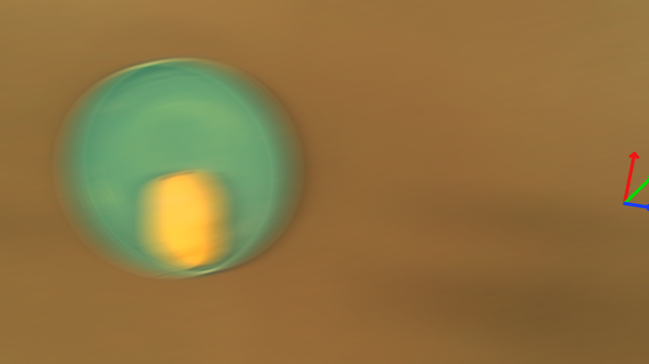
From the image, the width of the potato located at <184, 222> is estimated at 6 cm.
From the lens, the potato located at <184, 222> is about 52 cm away.
